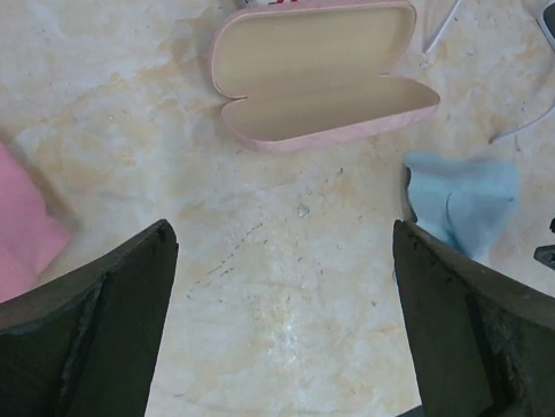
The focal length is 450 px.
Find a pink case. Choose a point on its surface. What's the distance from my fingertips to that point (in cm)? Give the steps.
Where the fingertips would meet: at (285, 233), depth ≈ 14.9 cm
Pink case: at (303, 66), depth ≈ 32.9 cm
Forward = object depth − fingertip depth = 32.9 − 14.9 = 18.0 cm
Right of the fingertips ≈ 1.5 cm
Down from the fingertips ≈ -9.9 cm
Distance = √(forward² + right² + down²) = √(18.0² + 1.5² + (-9.9)²) = 20.6 cm
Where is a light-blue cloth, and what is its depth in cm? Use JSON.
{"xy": [463, 202], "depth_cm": 38.1}
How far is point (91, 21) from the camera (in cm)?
27.3
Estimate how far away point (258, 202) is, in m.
0.30
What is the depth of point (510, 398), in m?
0.07
